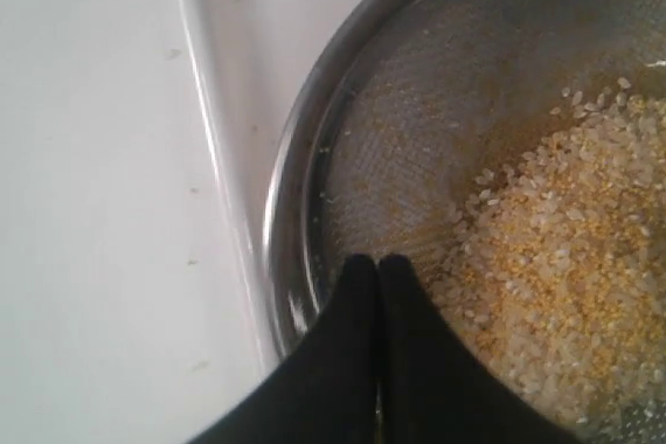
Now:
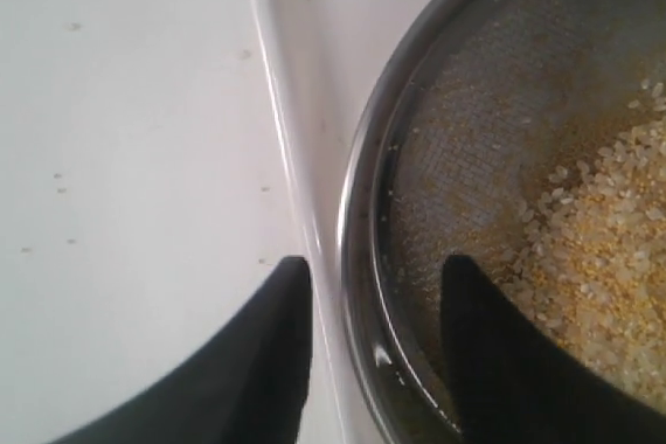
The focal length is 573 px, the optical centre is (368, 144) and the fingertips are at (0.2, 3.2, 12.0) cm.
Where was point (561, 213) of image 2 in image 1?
[488, 213]
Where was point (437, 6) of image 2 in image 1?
[363, 12]
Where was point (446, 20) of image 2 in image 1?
[376, 26]
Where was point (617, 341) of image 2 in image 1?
[540, 335]
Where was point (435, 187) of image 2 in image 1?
[366, 188]
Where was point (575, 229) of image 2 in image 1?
[501, 229]
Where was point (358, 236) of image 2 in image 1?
[287, 235]
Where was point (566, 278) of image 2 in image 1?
[492, 276]
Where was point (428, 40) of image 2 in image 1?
[358, 45]
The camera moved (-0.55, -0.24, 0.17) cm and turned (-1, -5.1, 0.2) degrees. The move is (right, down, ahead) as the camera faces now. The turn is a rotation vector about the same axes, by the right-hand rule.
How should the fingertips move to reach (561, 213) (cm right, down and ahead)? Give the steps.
Same point in image 1: (488, 213)
Lens distortion: small, but the shift is too small to rely on once the turn is undone
Depth by eye ≈ 19.2 cm
Right of the camera = (x - centre x) * depth / focal length = (561 - 368) * 19.2 / 573 = 6.5 cm
Down from the camera = (y - centre y) * depth / focal length = (213 - 144) * 19.2 / 573 = 2.3 cm
Offset = (right, down, depth) - fingertips = (6.5, 2.3, 19.2) - (0.2, 3.2, 12.0) = (6.3, -0.9, 7.2) cm
Between the fingers? no
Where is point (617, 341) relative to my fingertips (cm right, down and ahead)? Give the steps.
Same point in image 1: (540, 335)
Lens distortion: small, but the shift is too small to rely on once the turn is undone
Depth by eye ≈ 18.5 cm
Right of the camera ≈ 7.9 cm
Down from the camera ≈ 6.3 cm
Offset = (right, down, depth) - fingertips = (7.9, 6.3, 18.5) - (0.2, 3.2, 12.0) = (7.7, 3.1, 6.5) cm
Between the fingers? no
